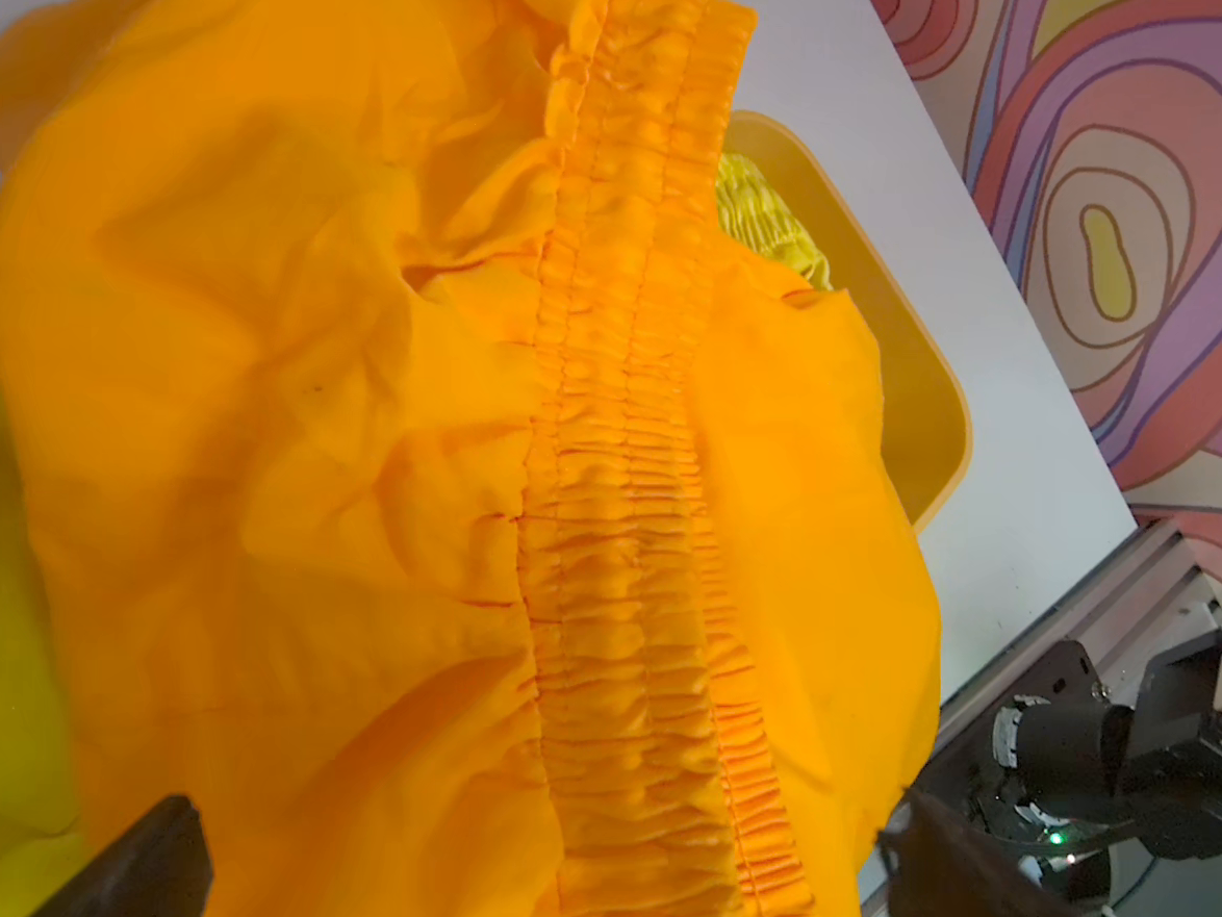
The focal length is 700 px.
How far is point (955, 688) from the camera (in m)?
0.450
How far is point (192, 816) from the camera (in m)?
0.085
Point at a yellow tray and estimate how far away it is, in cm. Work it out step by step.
Location: (926, 418)
Endpoints: (768, 117), (952, 490)
Apparent size = sqrt((952 - 768)^2 + (490 - 117)^2) = 416 px
Real size ≈ 23.7 cm
Distance from the camera = focal length * real size / apparent size = 700 * 23.7 / 416 = 39.9 cm
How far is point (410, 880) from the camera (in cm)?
13.4
